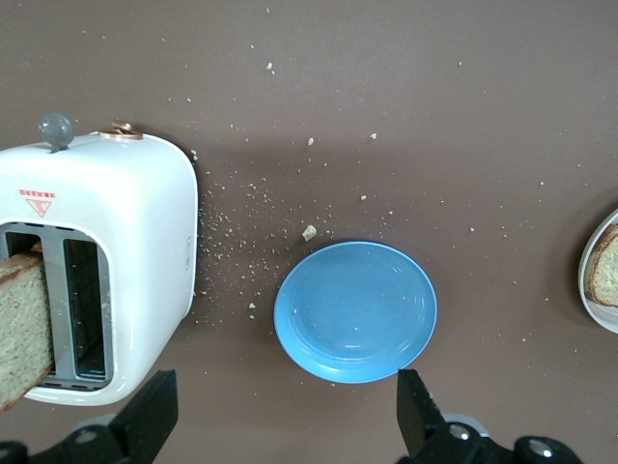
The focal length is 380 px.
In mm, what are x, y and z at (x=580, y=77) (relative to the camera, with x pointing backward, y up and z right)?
(-387, 165, 281)

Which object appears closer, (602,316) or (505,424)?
(602,316)

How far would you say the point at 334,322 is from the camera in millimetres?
480

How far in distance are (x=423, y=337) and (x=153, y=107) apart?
414 mm

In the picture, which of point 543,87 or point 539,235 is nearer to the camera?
point 543,87

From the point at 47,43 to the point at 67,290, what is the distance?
0.853 feet

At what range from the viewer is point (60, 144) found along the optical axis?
0.273m

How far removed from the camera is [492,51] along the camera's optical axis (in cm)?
37.9

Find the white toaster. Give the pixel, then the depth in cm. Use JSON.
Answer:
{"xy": [116, 242], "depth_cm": 27.8}

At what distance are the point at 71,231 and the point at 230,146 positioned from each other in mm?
187

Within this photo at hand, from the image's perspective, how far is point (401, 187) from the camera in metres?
0.427

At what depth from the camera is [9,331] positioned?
0.270 meters

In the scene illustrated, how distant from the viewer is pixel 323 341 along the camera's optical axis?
490 mm

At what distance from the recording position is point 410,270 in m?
0.443

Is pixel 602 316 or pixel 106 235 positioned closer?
pixel 106 235

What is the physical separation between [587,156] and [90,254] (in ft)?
1.685

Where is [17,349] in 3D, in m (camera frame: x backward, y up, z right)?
(-0.281, -0.086, -0.223)

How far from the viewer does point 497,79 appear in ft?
1.273
